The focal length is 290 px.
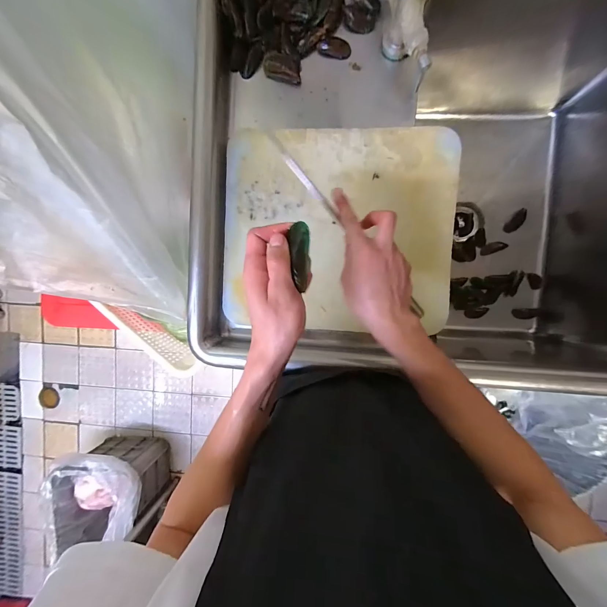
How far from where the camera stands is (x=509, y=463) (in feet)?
0.99

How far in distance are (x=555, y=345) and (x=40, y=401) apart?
221.2cm

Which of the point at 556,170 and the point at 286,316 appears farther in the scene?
the point at 556,170

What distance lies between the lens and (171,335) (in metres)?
0.80

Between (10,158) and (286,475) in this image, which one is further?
(10,158)

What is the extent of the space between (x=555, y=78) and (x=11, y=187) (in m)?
1.10

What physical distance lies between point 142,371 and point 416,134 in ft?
4.97

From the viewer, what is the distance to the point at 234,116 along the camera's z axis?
544 mm

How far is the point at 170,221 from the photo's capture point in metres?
0.50

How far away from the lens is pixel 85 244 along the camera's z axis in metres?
0.37

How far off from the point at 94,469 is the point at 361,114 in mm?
1494

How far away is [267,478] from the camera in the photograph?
0.26m

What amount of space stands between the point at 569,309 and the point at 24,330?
2295mm

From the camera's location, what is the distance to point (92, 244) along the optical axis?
373mm

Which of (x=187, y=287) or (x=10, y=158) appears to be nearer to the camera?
(x=10, y=158)

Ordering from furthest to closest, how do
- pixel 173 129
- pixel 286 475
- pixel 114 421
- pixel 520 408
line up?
pixel 114 421 > pixel 520 408 > pixel 173 129 > pixel 286 475

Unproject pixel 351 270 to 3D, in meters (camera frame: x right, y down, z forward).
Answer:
(0.060, -0.041, 0.367)

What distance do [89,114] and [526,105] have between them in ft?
3.39

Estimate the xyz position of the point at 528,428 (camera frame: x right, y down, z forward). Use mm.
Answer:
(776, 432, 1013)

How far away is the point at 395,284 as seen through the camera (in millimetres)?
353

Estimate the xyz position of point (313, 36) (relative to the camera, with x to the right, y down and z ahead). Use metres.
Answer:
(0.018, -0.466, 0.514)

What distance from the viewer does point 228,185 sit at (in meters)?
0.52

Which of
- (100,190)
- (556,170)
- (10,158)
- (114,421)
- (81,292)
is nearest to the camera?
(10,158)
